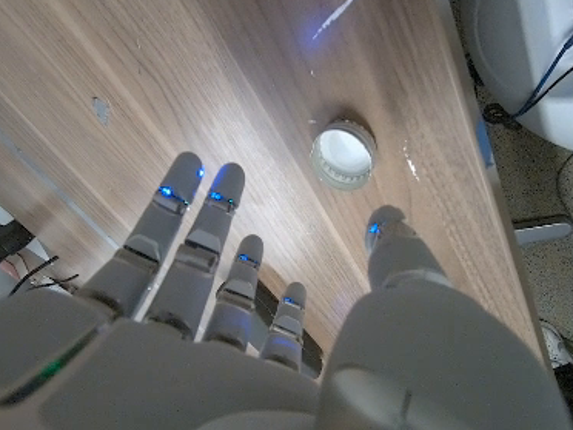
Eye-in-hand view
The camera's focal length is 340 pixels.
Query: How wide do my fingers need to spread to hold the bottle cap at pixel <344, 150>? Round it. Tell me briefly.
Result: That'd be about 4 cm.
